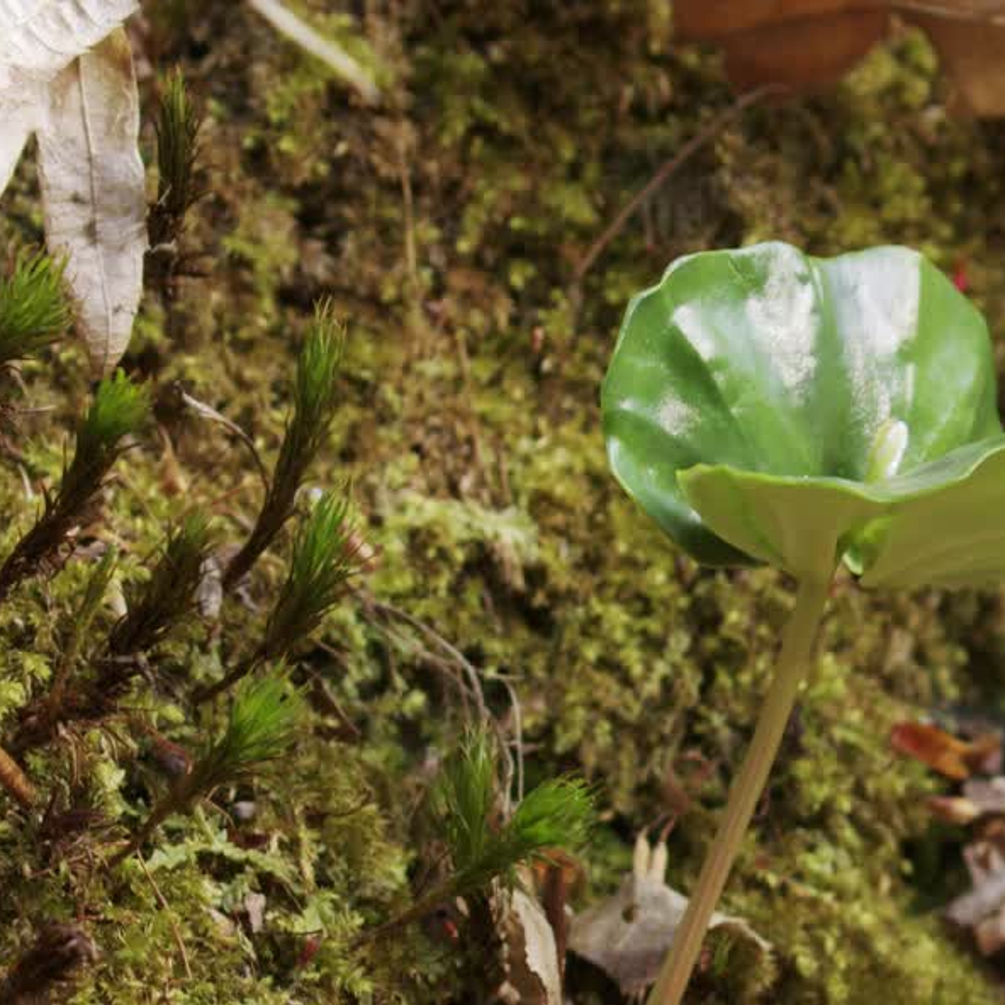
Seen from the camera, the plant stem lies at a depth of 17cm.
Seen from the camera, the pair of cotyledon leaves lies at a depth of 17cm.
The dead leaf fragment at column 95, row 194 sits 17cm from the camera.
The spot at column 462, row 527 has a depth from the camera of 20cm.
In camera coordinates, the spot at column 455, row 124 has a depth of 22cm.
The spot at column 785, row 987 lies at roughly 20cm from the camera.
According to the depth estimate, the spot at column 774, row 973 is 19cm from the camera.
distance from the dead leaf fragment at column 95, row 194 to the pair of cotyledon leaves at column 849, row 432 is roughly 7cm
